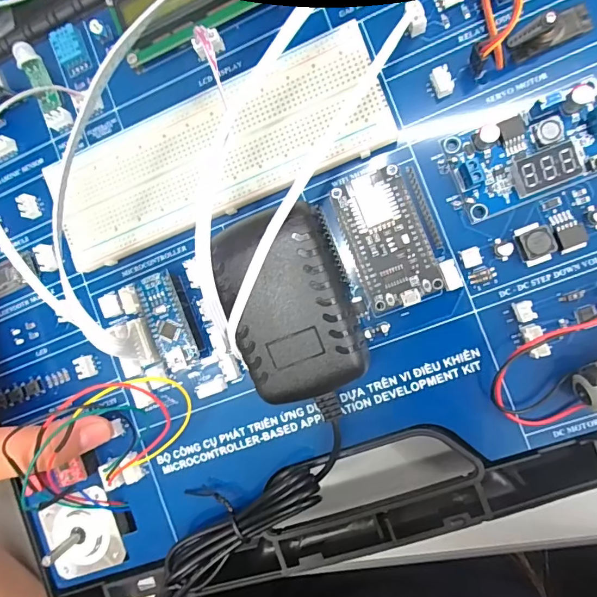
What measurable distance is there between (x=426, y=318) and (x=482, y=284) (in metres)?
0.03

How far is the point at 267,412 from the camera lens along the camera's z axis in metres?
0.21

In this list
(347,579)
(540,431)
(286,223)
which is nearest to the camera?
(286,223)

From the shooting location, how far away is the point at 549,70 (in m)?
0.18

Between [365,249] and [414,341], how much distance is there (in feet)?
0.16

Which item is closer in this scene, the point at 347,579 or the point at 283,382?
the point at 283,382

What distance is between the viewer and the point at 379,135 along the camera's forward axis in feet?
0.62

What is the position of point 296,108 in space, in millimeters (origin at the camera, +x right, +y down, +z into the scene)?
(-1, -85, 194)

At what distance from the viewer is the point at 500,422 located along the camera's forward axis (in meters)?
0.19

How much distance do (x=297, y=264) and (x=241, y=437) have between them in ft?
0.32

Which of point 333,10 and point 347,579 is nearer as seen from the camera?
point 333,10

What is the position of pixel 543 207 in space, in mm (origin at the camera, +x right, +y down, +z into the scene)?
(105, -39, 185)

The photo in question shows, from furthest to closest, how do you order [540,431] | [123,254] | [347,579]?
[347,579] > [123,254] > [540,431]

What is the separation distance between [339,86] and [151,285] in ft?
0.41

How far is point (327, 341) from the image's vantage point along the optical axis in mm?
168

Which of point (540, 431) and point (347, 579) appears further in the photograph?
point (347, 579)

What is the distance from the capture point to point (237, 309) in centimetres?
17.2

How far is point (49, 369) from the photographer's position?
227 millimetres

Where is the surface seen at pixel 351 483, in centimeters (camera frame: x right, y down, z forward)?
(2.9, 10.3, 24.0)

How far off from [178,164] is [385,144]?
96 millimetres

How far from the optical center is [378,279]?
18.4cm

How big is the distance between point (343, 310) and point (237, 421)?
0.272ft

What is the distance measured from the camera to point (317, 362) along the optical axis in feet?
0.55
